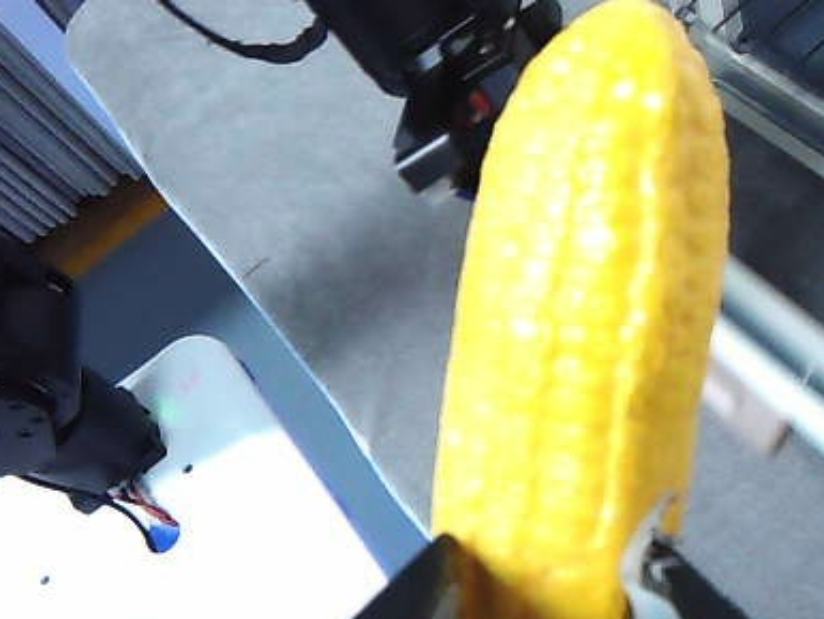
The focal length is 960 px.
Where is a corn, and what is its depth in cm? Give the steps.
Location: (589, 290)
Edge pixels: (442, 432), (689, 460)
Apparent size = √((689 − 442)² + (460 − 432)²) = 249 px
True size ≈ 3.3 cm
Distance from the camera = focal length × true size ÷ apparent size = 960 × 3.3 ÷ 249 = 12.7 cm
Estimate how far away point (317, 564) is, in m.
0.48
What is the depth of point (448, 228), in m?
0.56
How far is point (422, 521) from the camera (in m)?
0.48
